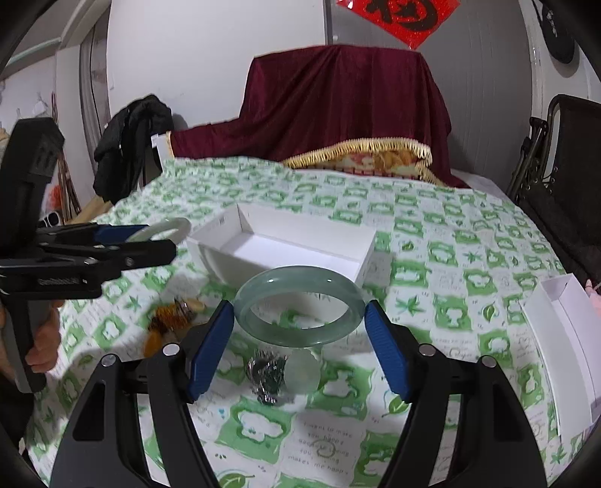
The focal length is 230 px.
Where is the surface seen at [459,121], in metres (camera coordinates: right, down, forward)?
(0.544, -0.421, 0.552)

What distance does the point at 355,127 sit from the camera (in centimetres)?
42.6

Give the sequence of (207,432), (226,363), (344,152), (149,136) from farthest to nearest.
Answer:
(149,136) → (344,152) → (226,363) → (207,432)

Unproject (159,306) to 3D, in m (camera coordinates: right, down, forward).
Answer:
(-0.149, 0.065, 0.209)

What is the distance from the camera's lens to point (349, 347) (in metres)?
0.17

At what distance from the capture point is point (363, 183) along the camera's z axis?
0.44 m

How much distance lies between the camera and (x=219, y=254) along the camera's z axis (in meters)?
0.21

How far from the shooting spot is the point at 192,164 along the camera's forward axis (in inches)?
22.51

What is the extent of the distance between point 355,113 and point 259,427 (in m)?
0.51

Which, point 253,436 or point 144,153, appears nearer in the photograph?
point 253,436

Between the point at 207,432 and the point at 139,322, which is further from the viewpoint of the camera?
the point at 139,322

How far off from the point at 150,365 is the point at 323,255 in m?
0.23

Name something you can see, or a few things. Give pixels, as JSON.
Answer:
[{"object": "white box lid", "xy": [564, 338]}, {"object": "darker green bangle", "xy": [301, 338]}]

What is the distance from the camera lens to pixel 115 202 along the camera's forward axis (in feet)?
2.97

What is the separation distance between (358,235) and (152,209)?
409 mm

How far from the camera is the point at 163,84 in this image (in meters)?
0.84

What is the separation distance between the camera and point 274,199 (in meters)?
0.40

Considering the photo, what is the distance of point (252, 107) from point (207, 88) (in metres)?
0.60
